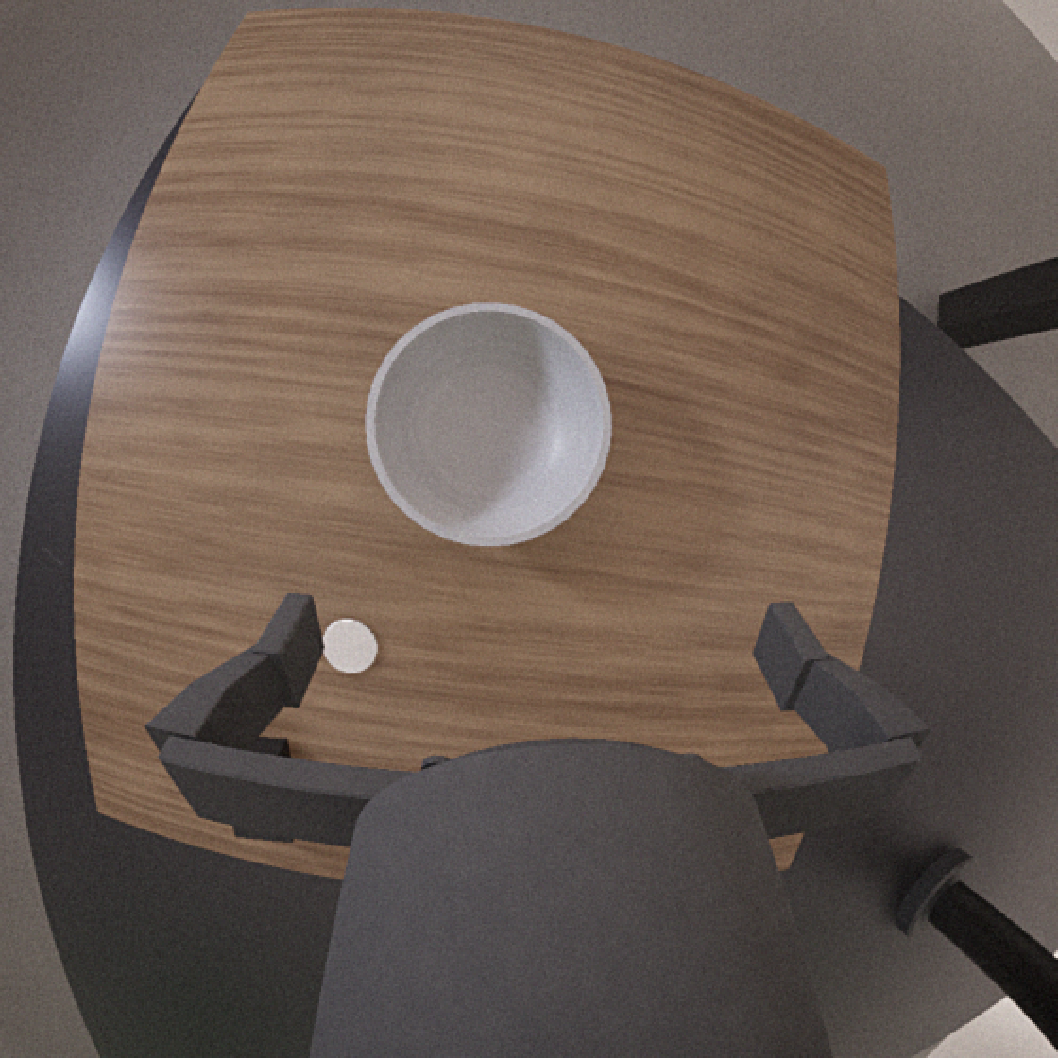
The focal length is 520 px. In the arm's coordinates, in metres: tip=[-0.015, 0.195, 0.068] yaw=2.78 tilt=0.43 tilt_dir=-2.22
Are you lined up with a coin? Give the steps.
Coin: pixel (350, 645)
Going straight down, the gripper lands at: (504, 572)
Offset right in the image ≈ -0.061 m
Offset up in the image ≈ -0.030 m
Image right, in the arm's axes = (cos(yaw), sin(yaw)) = (cos(2.78), sin(2.78)) = (-0.935, 0.354)
Image up, in the arm's axes = (-sin(yaw), cos(yaw)) = (-0.354, -0.935)
Move = offset right × image right + offset up × image up = -0.061 × (-0.935, 0.354) + (-0.030) × (-0.354, -0.935) = (0.068, 0.006) m
Goal = tip + move = (-0.015, 0.195) + (0.068, 0.006) = (0.053, 0.201) m
Distance to move = √(0.068² + 0.006²) = 0.068 m
Lined up (within 0.02 m)? 0.068 ≥ 0.02, so no
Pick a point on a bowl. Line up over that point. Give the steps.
Bowl: pixel (488, 424)
Going straight down, the gripper lands at: (504, 572)
Offset right in the image ≈ -0.009 m
Offset up in the image ≈ 0.057 m
Image right, in the arm's axes = (cos(yaw), sin(yaw)) = (cos(2.78), sin(2.78)) = (-0.935, 0.354)
Image up, in the arm's axes = (-sin(yaw), cos(yaw)) = (-0.354, -0.935)
Move = offset right × image right + offset up × image up = -0.009 × (-0.935, 0.354) + 0.057 × (-0.354, -0.935) = (-0.012, -0.056) m
Goal = tip + move = (-0.015, 0.195) + (-0.012, -0.056) = (-0.027, 0.139) m
Distance to move = √((-0.012)² + (-0.056)²) = 0.057 m
Lined up already (within 0.02 m)? 0.057 ≥ 0.02, so no
